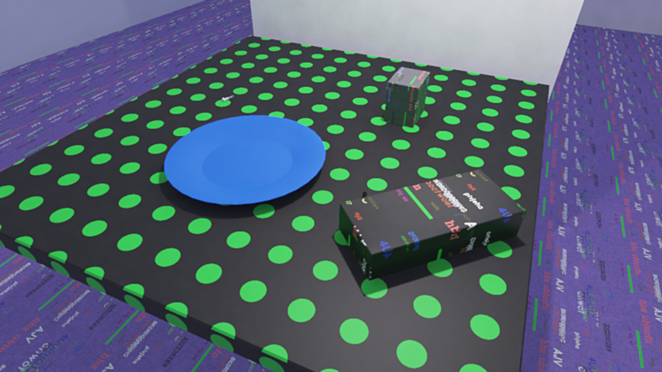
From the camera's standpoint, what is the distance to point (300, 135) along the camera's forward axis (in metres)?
0.64

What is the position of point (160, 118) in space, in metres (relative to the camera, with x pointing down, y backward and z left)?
(-0.113, -0.704, 0.285)

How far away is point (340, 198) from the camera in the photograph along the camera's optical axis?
54.1 centimetres

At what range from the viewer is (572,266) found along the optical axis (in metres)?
1.28

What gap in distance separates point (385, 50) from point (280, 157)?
0.47 meters

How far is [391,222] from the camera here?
0.45 m

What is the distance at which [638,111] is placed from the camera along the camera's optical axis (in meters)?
2.07

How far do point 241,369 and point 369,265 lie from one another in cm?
74.2

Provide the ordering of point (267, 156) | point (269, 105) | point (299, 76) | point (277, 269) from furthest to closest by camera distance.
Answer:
point (299, 76) → point (269, 105) → point (267, 156) → point (277, 269)

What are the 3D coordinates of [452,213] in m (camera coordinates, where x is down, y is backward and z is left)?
(0.030, -0.458, -0.132)

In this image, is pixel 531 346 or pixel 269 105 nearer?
pixel 269 105

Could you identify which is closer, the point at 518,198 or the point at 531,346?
the point at 518,198

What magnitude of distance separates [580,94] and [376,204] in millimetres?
2217

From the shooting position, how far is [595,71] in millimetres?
2452

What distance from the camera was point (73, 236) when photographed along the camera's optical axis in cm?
48.4

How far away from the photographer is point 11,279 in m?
1.23

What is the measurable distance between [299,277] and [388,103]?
35.1 cm

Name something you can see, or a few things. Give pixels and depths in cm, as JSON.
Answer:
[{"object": "box", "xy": [405, 97], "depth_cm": 65.5}, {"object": "plate", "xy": [244, 159], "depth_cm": 60.1}]
